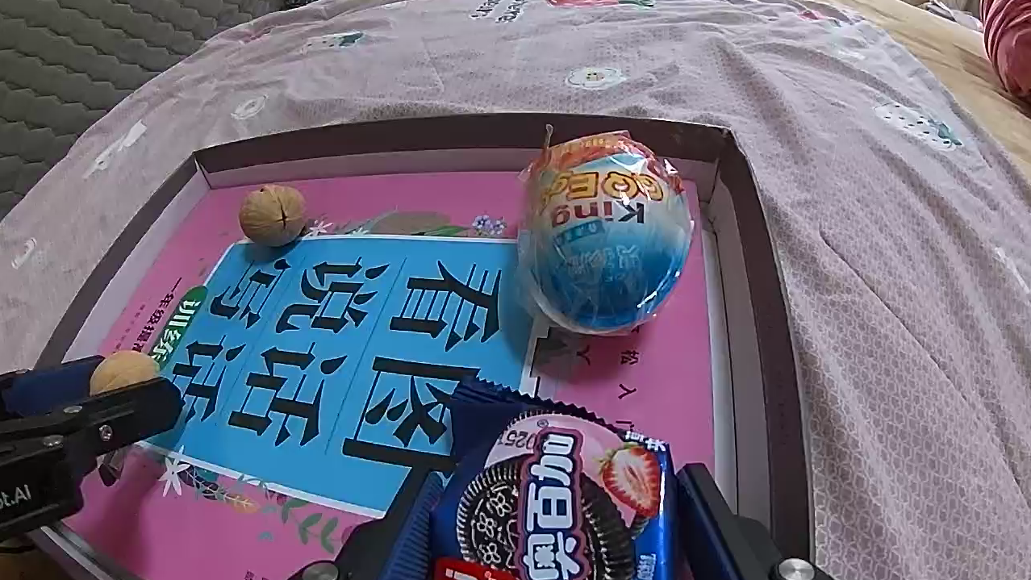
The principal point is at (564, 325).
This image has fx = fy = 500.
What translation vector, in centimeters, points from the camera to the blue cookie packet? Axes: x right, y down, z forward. (-0.1, 4.1, 9.3)
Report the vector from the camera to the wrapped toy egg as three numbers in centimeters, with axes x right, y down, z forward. (1.2, -2.9, 12.9)
